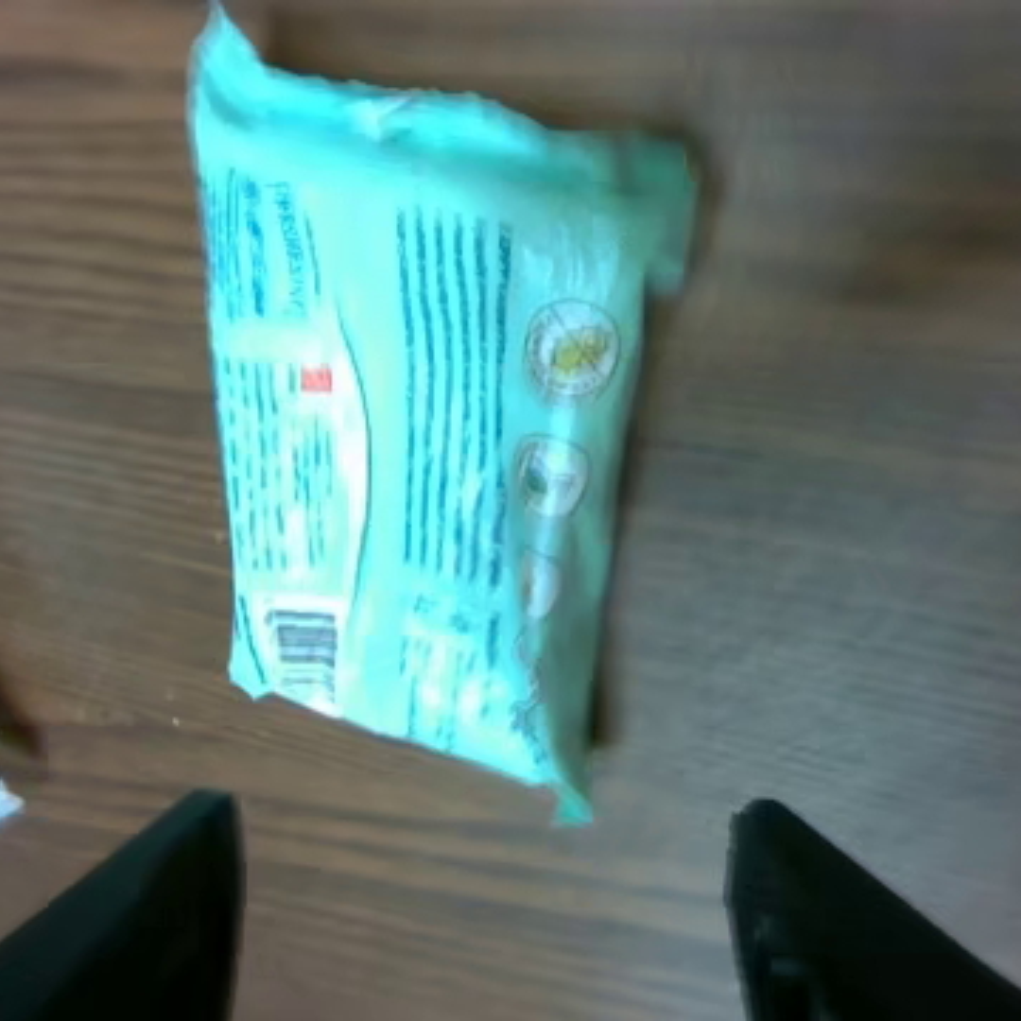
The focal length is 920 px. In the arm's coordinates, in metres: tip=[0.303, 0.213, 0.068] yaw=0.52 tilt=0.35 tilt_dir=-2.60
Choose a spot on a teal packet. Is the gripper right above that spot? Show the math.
Teal packet: pixel (441, 239)
Spot straight below the gripper: (644, 535)
Offset right in the image ≈ -0.024 m
Offset up in the image ≈ 0.053 m
Image right, in the arm's axes = (cos(yaw), sin(yaw)) = (cos(0.52), sin(0.52)) = (0.868, 0.497)
Image up, in the arm's axes = (-sin(yaw), cos(yaw)) = (-0.497, 0.868)
Move = offset right * image right + offset up * image up = -0.024 * (0.868, 0.497) + 0.053 * (-0.497, 0.868) = (-0.047, 0.034) m
New position = tip + move = (0.303, 0.213) + (-0.047, 0.034) = (0.256, 0.247) m
Length of the move = sqrt((-0.047)^2 + 0.034^2) = 0.058 m
Lined up (within 0.02 m)? 0.058 >= 0.02, so no
